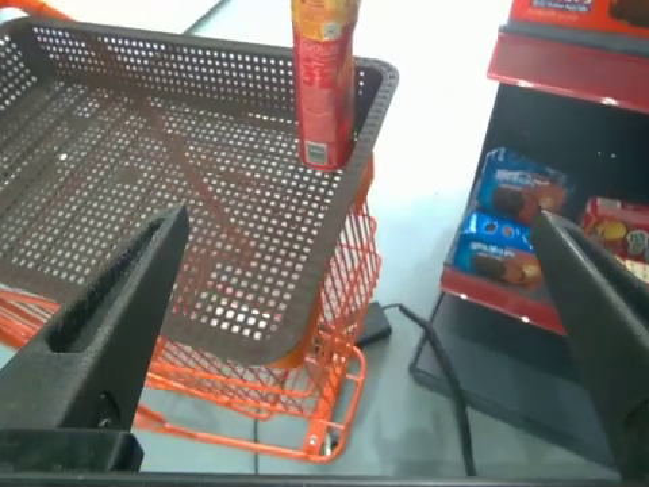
<question>please estimate depth for point [417, 290]
Options: 1.232 metres | 0.731 metres</question>
<answer>1.232 metres</answer>
<question>How far into the scene is the can seen at [325, 81], counting from the camera?
Options: 0.176 metres | 0.384 metres</question>
<answer>0.384 metres</answer>
<question>Estimate how far from the lens point [580, 190] is.
Options: 0.700 metres | 1.172 metres</question>
<answer>0.700 metres</answer>
<question>How far is point [106, 108] from me, looking through this camera?
Options: 0.276 metres | 0.572 metres</question>
<answer>0.572 metres</answer>
<question>Camera-to-point [480, 390] range?
Options: 0.555 metres | 0.309 metres | 0.997 metres | 0.172 metres</question>
<answer>0.997 metres</answer>
<question>At what distance from the camera does point [569, 391] appear?
Options: 0.980 metres | 0.278 metres | 0.522 metres | 1.841 metres</question>
<answer>0.980 metres</answer>
<question>Looking at this photo, would you say point [273, 196] is nearer to the camera than point [326, 31]?
Options: No | Yes</question>
<answer>No</answer>
